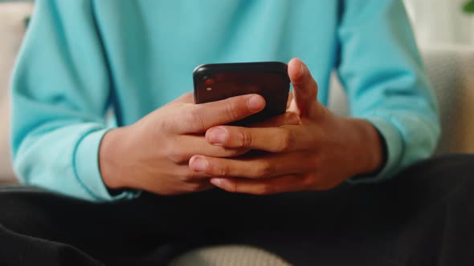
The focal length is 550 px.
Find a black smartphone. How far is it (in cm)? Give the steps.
Pixel: (244, 85)
Edge pixels: (193, 79), (288, 90)
Span in the image = sqrt((288 - 193)^2 + (90 - 79)^2) = 96 px
Actual span ≈ 7.4 cm
Distance = focal length * actual span / span in the image = 550 * 7.4 / 96 = 42.4 cm
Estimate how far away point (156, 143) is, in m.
0.469
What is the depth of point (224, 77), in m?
0.414
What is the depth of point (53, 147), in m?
0.544
